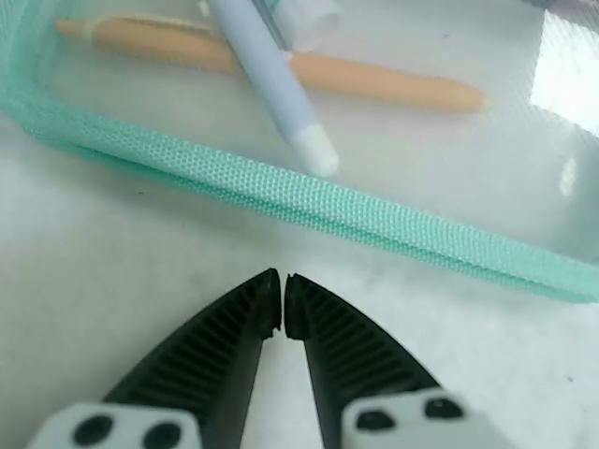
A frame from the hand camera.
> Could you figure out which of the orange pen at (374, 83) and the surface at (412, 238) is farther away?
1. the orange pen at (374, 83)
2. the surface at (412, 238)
1. the orange pen at (374, 83)
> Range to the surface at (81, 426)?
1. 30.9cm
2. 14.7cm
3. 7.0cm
3. 7.0cm
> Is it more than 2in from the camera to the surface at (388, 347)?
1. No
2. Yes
2. Yes
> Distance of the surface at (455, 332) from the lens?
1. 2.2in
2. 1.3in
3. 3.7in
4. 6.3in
4. 6.3in
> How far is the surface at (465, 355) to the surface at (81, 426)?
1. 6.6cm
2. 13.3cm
2. 13.3cm
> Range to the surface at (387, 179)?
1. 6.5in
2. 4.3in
1. 6.5in
